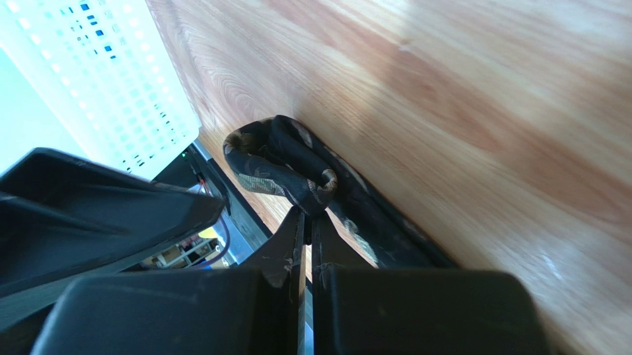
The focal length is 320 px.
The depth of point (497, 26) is 6.7 cm.
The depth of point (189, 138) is 36.1 cm.
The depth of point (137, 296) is 3.3 cm.
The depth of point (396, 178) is 12.2 cm.
